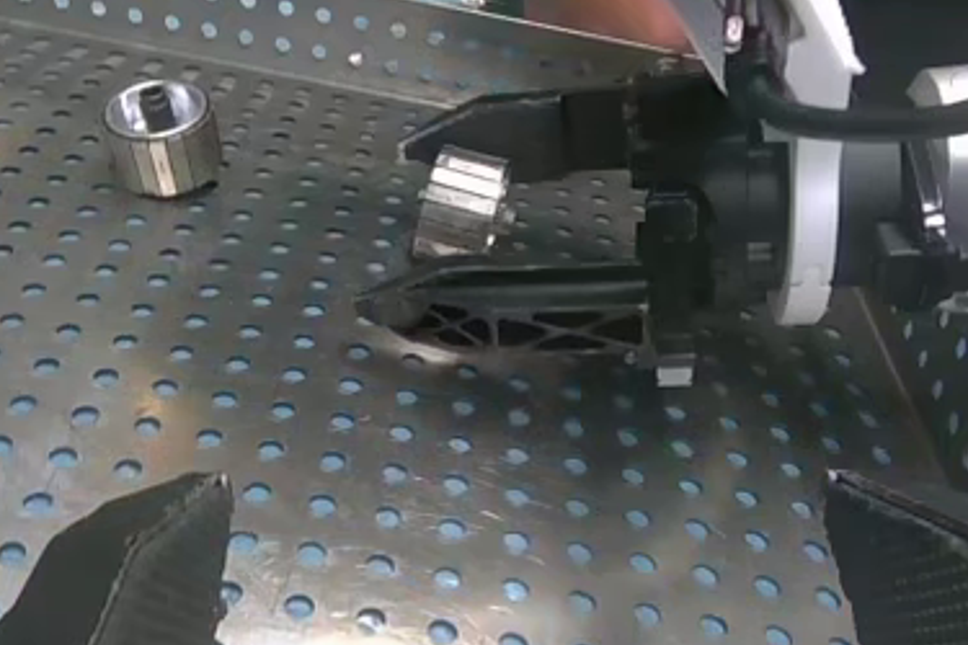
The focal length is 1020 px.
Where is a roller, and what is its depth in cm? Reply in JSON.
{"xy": [468, 202], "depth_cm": 29.2}
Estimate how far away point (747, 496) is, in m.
0.254
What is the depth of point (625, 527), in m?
0.237
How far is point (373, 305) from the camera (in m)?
0.270
